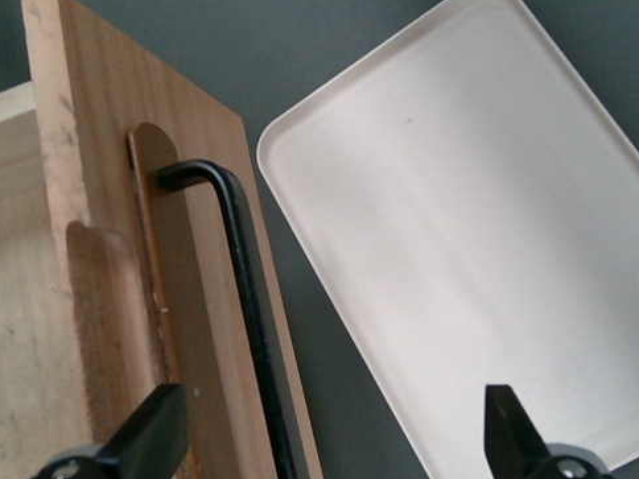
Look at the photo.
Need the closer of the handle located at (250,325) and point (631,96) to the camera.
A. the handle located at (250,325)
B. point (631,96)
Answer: A. the handle located at (250,325)
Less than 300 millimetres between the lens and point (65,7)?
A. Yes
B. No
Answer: A. Yes
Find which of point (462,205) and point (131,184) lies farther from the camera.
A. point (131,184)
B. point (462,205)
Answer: B. point (462,205)
